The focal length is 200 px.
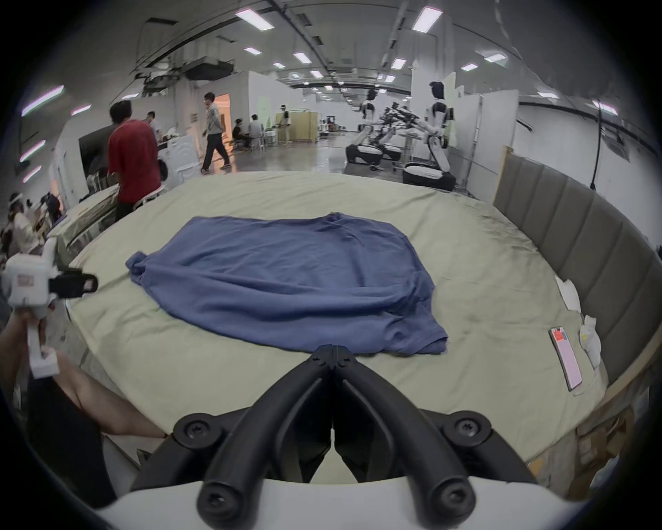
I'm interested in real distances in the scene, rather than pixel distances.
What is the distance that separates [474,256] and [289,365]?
1.712 feet

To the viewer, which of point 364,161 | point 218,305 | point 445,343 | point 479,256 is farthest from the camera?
point 364,161

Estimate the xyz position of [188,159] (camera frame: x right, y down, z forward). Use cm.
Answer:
(-204.6, -152.1, 206.9)

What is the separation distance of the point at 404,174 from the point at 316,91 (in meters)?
6.012

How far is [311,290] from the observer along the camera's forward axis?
320mm

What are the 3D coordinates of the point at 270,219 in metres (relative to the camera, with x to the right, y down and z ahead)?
(-0.173, -0.129, 0.536)

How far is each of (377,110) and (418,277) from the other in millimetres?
4069

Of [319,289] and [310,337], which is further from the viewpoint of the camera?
[319,289]

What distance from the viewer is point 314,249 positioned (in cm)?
42.7

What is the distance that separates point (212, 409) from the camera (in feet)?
0.545

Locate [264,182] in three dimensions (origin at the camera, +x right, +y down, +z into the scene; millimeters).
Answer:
(-319, -403, 866)

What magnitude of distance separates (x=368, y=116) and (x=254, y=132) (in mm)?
4140

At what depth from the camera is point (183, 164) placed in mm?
2005

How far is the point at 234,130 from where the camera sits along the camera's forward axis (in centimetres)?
524.3

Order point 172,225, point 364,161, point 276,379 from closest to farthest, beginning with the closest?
point 276,379, point 172,225, point 364,161

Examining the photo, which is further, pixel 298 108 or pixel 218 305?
pixel 298 108

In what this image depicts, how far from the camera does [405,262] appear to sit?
40.8cm

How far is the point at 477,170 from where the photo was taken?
7.587ft

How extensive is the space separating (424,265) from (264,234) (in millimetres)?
387

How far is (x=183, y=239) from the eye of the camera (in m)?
0.439

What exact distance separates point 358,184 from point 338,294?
70.6 cm

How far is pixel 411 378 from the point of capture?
0.715 feet

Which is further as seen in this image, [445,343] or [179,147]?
[179,147]
